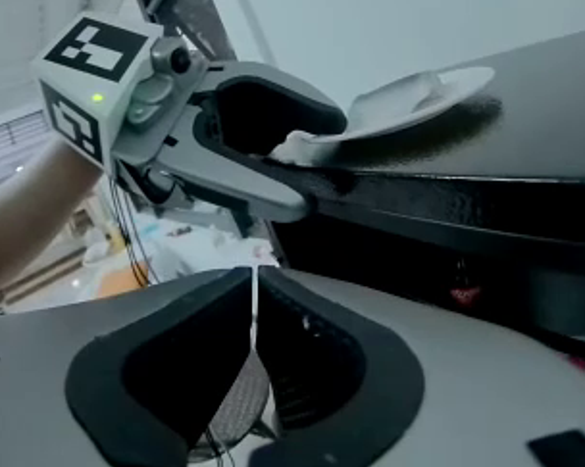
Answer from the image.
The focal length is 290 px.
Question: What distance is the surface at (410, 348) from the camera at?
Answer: About 7.5 cm.

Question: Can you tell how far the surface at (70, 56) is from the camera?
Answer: It's 11.3 cm away.

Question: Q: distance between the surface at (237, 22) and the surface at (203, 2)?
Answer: Around 76.1 cm.

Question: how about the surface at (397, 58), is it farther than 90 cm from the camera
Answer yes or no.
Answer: no

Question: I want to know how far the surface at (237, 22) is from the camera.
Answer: It's about 55.5 cm away.

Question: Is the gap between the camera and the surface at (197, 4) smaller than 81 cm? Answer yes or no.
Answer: no

